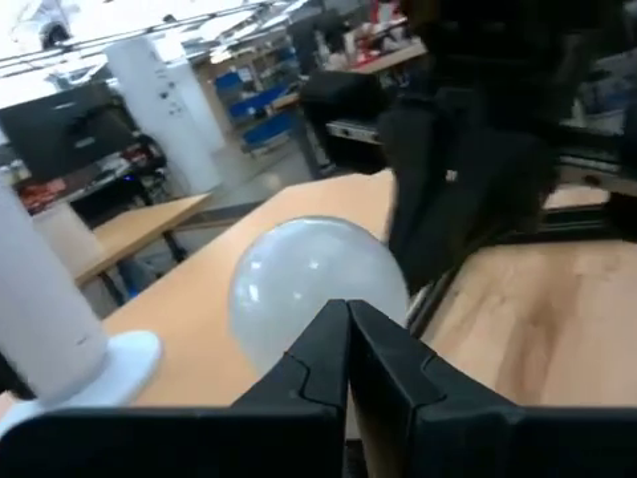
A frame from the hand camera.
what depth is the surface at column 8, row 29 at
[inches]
It's about 148.1 in away.

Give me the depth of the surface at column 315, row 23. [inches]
The surface at column 315, row 23 sits about 123.4 in away.

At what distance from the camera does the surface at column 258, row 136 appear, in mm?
The surface at column 258, row 136 sits about 5438 mm away.

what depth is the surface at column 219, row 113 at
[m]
5.509 m or so.

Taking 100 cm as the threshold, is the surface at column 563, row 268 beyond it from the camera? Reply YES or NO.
NO

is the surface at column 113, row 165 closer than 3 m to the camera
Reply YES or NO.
YES

